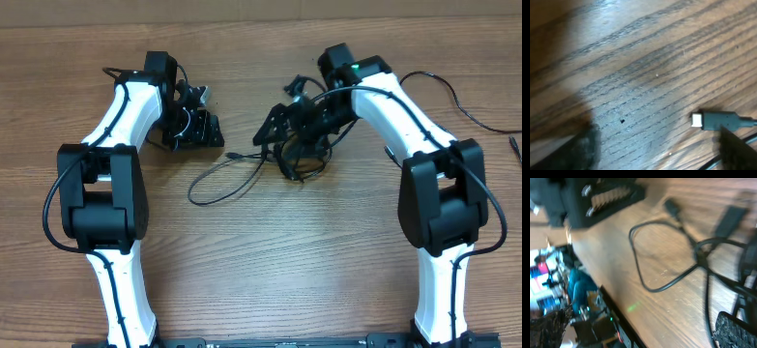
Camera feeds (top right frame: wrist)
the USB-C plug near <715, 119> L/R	Right.
